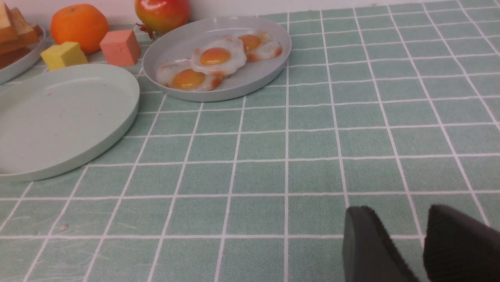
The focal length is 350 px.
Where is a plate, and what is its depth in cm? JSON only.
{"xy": [174, 46], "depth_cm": 49.5}
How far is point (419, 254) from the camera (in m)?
0.243
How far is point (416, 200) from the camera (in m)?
0.276
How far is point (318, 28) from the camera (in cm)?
49.8
